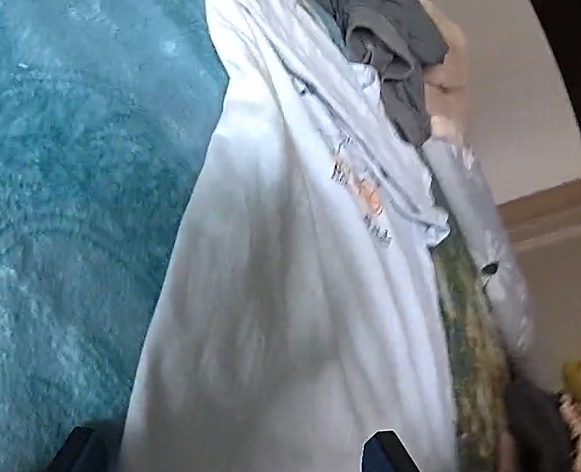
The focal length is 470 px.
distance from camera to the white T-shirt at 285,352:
6.9 inches
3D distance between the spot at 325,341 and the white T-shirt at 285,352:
1.4 inches
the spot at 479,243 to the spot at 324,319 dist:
27.0 inches
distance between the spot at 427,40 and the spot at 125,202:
23.3 inches
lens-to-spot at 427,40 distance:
23.8 inches
